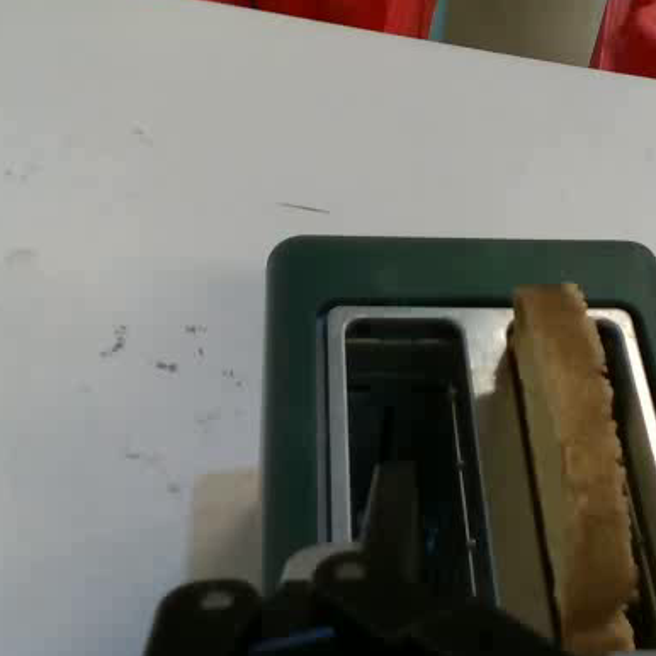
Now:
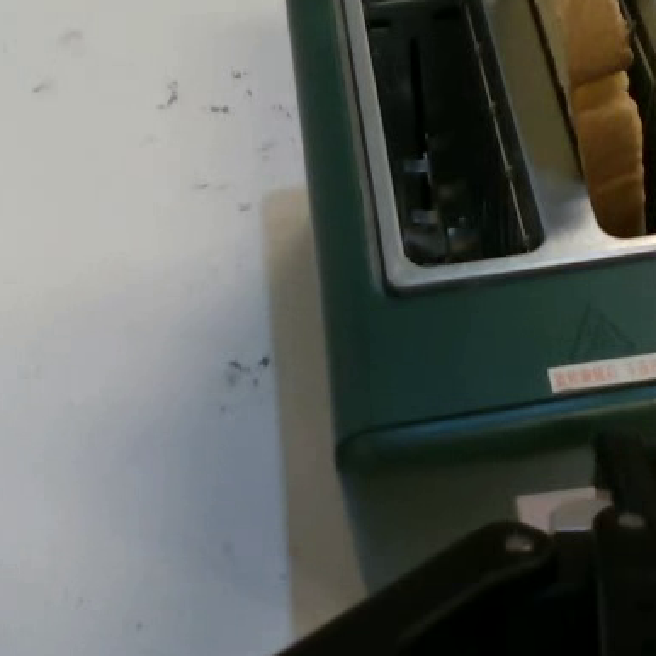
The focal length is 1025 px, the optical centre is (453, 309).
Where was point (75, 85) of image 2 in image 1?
[16, 314]
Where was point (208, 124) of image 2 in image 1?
[151, 382]
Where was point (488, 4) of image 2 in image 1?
[480, 432]
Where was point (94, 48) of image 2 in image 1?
[44, 274]
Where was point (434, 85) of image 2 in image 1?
[403, 448]
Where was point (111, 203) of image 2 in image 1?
[30, 461]
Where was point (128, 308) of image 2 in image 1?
[26, 595]
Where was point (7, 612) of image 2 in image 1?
out of view
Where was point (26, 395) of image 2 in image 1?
out of view
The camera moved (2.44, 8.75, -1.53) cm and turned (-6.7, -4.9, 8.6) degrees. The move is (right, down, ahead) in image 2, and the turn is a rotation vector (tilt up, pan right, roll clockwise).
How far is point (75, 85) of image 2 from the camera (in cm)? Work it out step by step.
In image 1: (16, 314)
Lens distortion: small
With the camera's turn undone = (16, 314) rotated by (6.7, 4.9, -8.6) degrees = (112, 253)
Shift in y = 253 − 85 = 168 px
Pixels from centre = 253 − 309 = -56 px
Depth = (focal length × move down − pixels from centre × move ahead) / shift = (1025 × 8.75 − (-56) × (-1.53)) / 168 = (8968.75 − 85.68) / 168 = 8883.07 / 168 = 52.9 cm
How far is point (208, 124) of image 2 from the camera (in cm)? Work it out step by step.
In image 1: (151, 382)
Lens distortion: small
With the camera's turn undone = (151, 382) rotated by (6.7, 4.9, -8.6) degrees = (250, 299)
Shift in y = 299 − 124 = 175 px
Pixels from centre = 299 − 309 = -10 px
Depth = (focal length × move down − pixels from centre × move ahead) / shift = (1025 × 8.75 − (-10) × (-1.53)) / 175 = (8968.75 − 15.3) / 175 = 8953.45 / 175 = 51.2 cm
